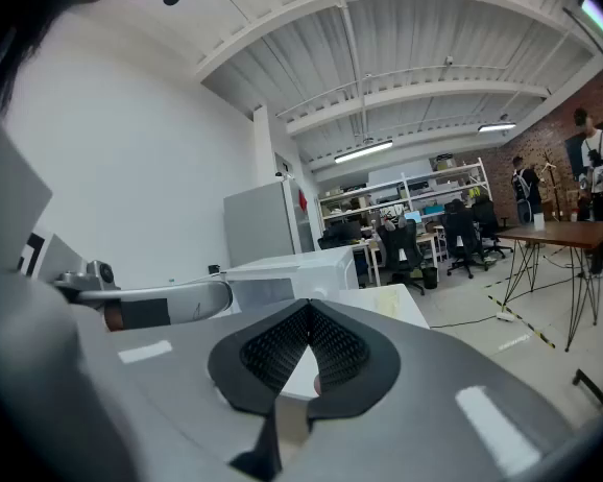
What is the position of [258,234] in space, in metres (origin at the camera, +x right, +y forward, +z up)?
(-0.291, 1.045, 0.043)

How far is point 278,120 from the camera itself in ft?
6.130

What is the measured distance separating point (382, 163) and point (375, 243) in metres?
2.104

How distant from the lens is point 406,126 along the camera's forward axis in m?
2.258

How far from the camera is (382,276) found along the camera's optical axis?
2727 millimetres

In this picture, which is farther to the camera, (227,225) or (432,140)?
(432,140)

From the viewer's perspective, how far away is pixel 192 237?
94.0cm

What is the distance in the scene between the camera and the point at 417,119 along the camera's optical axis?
1.998m

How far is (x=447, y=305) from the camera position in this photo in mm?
1279

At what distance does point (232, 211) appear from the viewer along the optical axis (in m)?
1.086

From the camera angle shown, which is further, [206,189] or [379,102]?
[379,102]

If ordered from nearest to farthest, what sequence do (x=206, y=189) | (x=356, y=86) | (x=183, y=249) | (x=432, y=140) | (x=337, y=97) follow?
(x=183, y=249) < (x=206, y=189) < (x=356, y=86) < (x=337, y=97) < (x=432, y=140)

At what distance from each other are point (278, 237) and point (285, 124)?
2.071 metres

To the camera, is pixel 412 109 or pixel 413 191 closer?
pixel 412 109

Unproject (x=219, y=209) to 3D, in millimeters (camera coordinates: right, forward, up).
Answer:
(-657, 1175, 243)

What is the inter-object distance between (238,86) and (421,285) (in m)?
3.547

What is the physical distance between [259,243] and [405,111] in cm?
310.2

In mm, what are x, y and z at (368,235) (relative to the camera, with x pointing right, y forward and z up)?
(1381, 3064, 103)

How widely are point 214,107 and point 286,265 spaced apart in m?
1.726

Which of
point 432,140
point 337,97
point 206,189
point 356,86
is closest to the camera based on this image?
point 206,189

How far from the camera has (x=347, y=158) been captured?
2643mm

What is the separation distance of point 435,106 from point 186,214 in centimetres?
378.0

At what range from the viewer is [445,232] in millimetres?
1872
